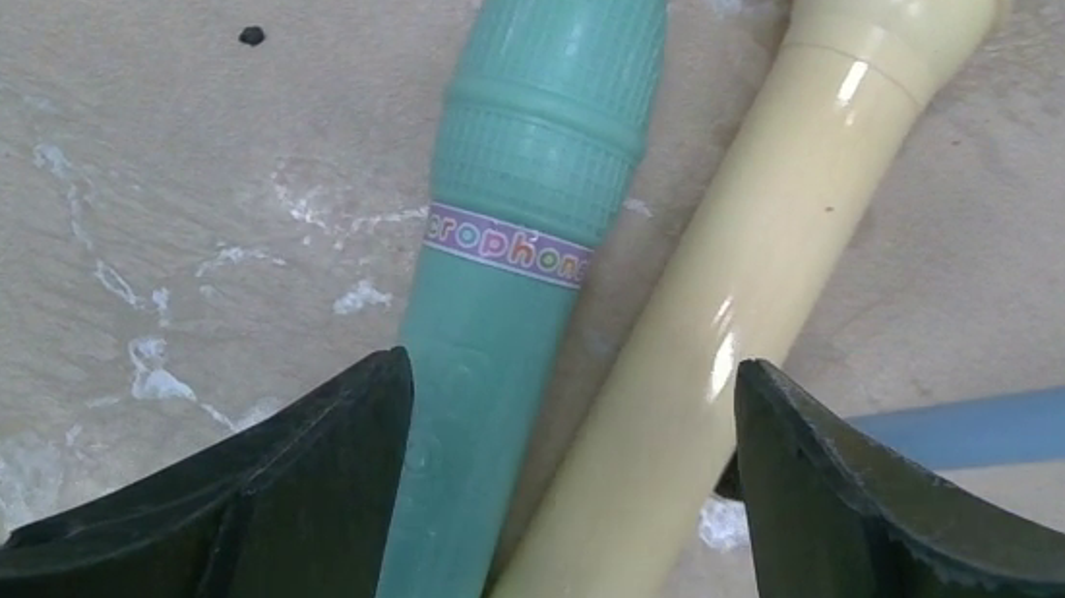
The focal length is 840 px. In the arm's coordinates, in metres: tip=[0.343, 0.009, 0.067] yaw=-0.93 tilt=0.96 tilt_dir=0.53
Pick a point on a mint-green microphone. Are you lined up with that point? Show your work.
Mint-green microphone: at (543, 134)
Where the gripper would land if lowered straight down: (556, 365)
Gap right in the image: about -0.005 m
Gap up in the image: about 0.046 m
Image right, in the arm's axes = (cos(yaw), sin(yaw)) = (cos(-0.93), sin(-0.93)) = (0.598, -0.802)
Image up, in the arm's axes = (-sin(yaw), cos(yaw)) = (0.802, 0.598)
Move = gap right * image right + gap up * image up = -0.005 * (0.598, -0.802) + 0.046 * (0.802, 0.598) = (0.034, 0.032) m
Target = tip + move = (0.343, 0.009) + (0.034, 0.032) = (0.377, 0.041) m
Length of the move = sqrt(0.034^2 + 0.032^2) = 0.047 m
Lined up (within 0.02 m)? 0.047 >= 0.02, so no
